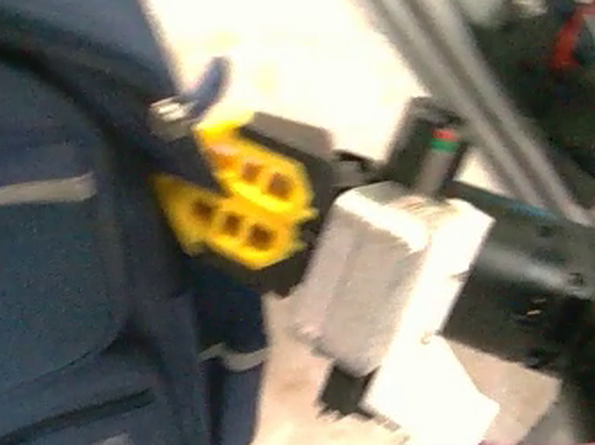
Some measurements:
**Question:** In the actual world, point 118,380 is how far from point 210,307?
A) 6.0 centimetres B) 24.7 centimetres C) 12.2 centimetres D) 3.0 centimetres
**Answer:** A) 6.0 centimetres

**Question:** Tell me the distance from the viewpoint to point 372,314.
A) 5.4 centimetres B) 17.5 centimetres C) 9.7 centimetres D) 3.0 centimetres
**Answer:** B) 17.5 centimetres

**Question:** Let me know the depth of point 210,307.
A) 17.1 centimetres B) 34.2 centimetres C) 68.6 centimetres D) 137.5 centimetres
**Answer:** B) 34.2 centimetres

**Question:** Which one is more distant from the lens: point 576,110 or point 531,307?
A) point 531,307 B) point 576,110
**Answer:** B) point 576,110

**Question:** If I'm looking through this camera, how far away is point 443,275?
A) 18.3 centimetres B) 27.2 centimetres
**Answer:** A) 18.3 centimetres

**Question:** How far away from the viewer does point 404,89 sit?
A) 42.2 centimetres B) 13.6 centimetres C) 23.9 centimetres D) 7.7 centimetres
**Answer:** A) 42.2 centimetres

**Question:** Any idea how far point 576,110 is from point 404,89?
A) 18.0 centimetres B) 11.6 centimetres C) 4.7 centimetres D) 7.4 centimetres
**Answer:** B) 11.6 centimetres

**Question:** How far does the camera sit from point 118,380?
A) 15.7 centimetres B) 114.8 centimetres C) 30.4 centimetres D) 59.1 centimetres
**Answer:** C) 30.4 centimetres

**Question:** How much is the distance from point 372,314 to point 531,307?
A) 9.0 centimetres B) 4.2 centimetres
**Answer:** A) 9.0 centimetres

